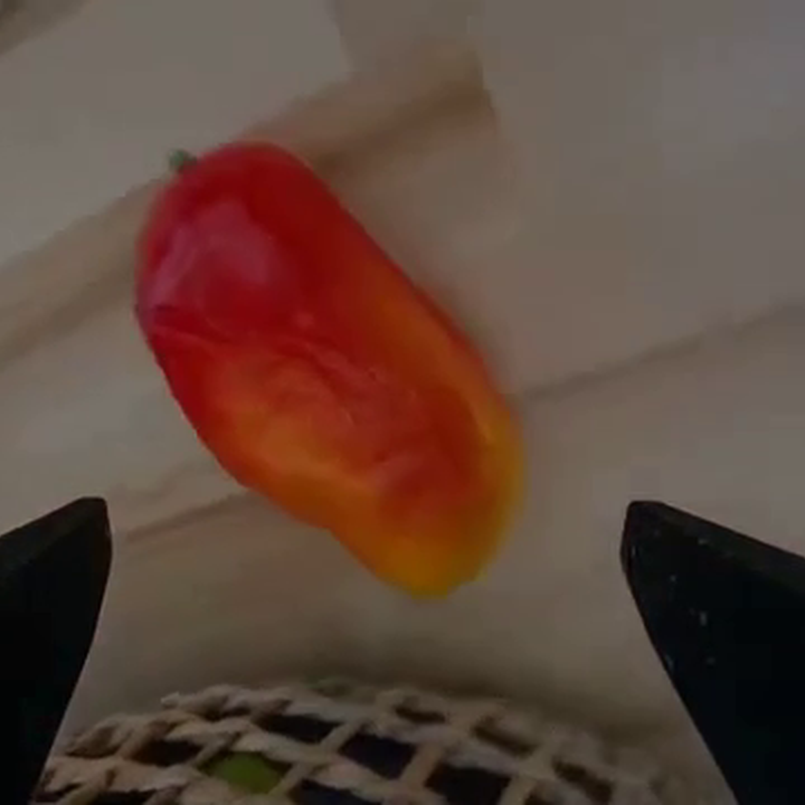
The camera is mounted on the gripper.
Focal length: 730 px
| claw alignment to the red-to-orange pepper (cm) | left 0.5, then up 0.9 |
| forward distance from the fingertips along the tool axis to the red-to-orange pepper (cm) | 4.7 |
